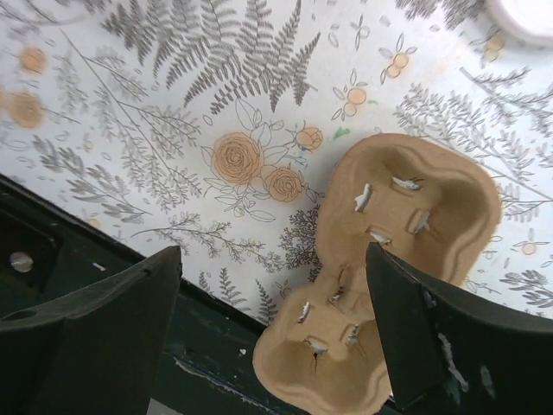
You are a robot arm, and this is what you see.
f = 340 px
Q: If the photo were mistakenly rotated 180 degrees and then flipped top-to-bottom, which side of centre would the white lid at <527, 19> be on, left or right?
A: left
Q: After a quarter turn to the right, which edge would the white lid at <527, 19> be closer to, the bottom or top?
A: bottom
Q: Turning the image 90 degrees counterclockwise, in which half would the brown pulp cup carrier at <403, 194> land, bottom or top?
A: top
